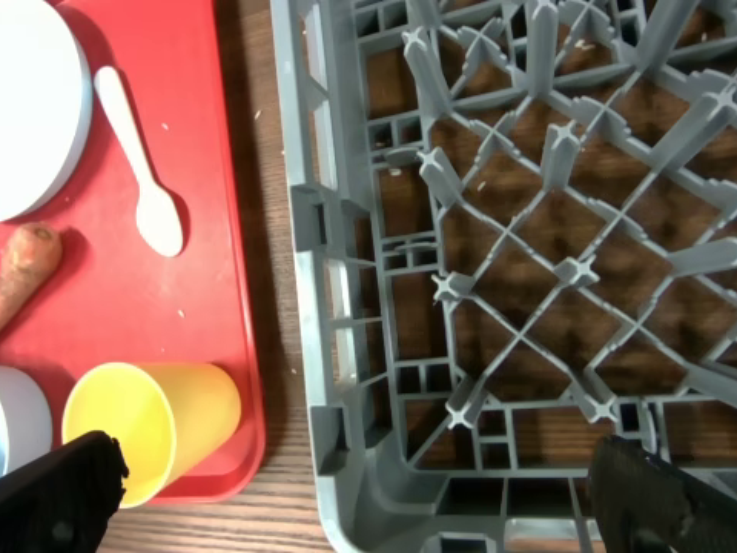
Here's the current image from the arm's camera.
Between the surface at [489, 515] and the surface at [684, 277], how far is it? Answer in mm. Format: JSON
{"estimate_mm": 154}

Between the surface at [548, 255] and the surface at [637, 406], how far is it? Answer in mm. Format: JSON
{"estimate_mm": 87}

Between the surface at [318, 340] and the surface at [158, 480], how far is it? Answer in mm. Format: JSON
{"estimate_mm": 136}

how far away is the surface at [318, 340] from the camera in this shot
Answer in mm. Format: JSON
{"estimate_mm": 208}

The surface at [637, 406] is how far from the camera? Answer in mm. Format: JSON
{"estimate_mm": 247}

